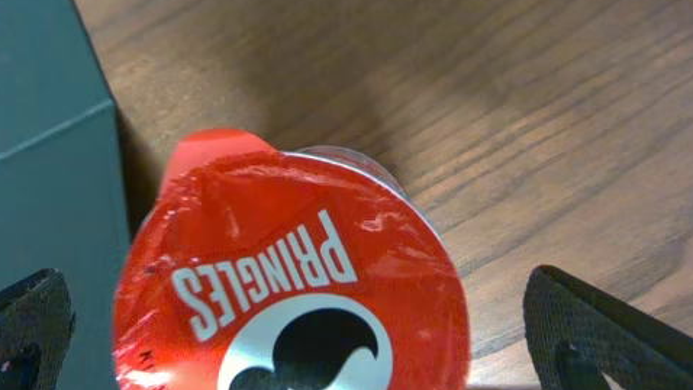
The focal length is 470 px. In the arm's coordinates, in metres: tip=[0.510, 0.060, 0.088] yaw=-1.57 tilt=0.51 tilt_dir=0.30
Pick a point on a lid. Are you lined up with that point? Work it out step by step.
Lid: pixel (289, 289)
Spot straight below the gripper: (289, 305)
Error right in the image ≈ 0.001 m
Error up in the image ≈ 0.004 m
Image right, in the arm's axes = (cos(yaw), sin(yaw)) = (cos(-1.57), sin(-1.57)) = (0.001, -1.000)
Image up, in the arm's axes = (-sin(yaw), cos(yaw)) = (1.000, 0.001)
Move = error right × image right + error up × image up = 0.001 × (0.001, -1.000) + 0.004 × (1.000, 0.001) = (0.004, -0.001) m
Target = tip + move = (0.510, 0.060) + (0.004, -0.001) = (0.514, 0.059) m
Length of the move = √(0.004² + (-0.001)²) = 0.004 m
Lined up (within 0.02 m)? 0.004 < 0.02, so yes
